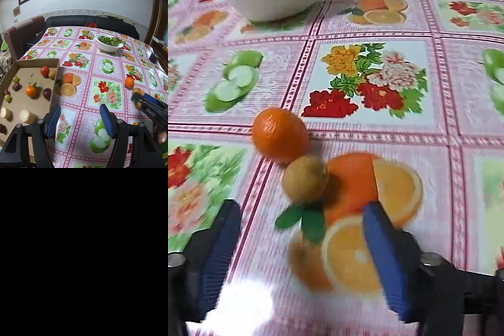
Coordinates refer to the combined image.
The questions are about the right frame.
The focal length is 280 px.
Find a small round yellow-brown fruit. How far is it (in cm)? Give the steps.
Position in the image: (305, 179)
Edges: (282, 191), (327, 170)
Apparent size = √((327 − 282)² + (191 − 170)²) = 50 px
True size ≈ 2.7 cm
Distance = focal length × true size ÷ apparent size = 280 × 2.7 ÷ 50 = 15.1 cm
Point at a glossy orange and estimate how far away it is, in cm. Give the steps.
Position in the image: (279, 135)
Edges: (254, 147), (304, 123)
Apparent size = √((304 − 254)² + (147 − 123)²) = 55 px
True size ≈ 3.4 cm
Distance = focal length × true size ÷ apparent size = 280 × 3.4 ÷ 55 = 17.3 cm
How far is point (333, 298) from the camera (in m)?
0.12
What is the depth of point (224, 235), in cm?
9.6
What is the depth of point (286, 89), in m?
0.23
